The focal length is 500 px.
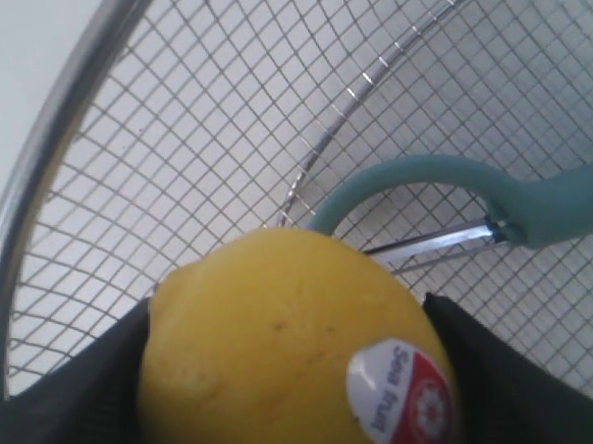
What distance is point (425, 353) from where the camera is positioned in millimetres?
86

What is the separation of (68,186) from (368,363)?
0.126m

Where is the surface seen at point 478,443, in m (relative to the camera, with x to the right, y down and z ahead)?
(0.032, 0.038, 0.090)

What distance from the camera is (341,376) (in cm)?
7.8

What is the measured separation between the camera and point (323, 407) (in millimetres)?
76

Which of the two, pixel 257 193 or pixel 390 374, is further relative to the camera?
pixel 257 193

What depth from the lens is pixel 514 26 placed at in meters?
0.153

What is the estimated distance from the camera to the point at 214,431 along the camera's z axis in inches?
3.00

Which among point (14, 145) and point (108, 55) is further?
point (14, 145)

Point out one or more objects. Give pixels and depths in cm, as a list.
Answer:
- lemon (291, 348): 7.8 cm

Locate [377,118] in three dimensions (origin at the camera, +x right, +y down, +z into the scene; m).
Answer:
(0.026, -0.033, 0.161)

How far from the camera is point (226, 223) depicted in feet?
0.511

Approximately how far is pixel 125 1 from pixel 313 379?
0.230ft

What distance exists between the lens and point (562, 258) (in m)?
0.158

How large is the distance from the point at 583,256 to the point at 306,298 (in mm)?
114

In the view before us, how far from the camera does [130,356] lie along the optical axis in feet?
0.302

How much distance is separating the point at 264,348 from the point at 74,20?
136 millimetres

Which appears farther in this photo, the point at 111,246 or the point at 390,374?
the point at 111,246
